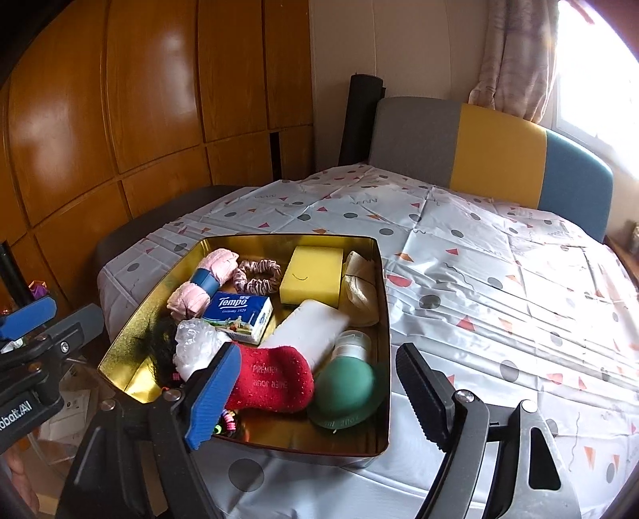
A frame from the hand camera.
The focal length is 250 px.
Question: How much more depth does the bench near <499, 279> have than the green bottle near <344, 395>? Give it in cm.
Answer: 16.8

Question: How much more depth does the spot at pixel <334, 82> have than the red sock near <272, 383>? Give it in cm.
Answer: 90.5

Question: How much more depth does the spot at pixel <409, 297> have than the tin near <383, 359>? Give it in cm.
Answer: 12.1

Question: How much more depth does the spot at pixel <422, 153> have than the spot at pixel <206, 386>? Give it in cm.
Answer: 75.8

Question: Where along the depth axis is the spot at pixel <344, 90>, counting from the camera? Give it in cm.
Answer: 110.1

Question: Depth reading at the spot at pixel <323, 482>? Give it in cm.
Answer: 14.2

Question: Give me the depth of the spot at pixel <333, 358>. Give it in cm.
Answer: 20.2

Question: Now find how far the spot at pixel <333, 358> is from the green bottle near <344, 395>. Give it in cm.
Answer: 4.1

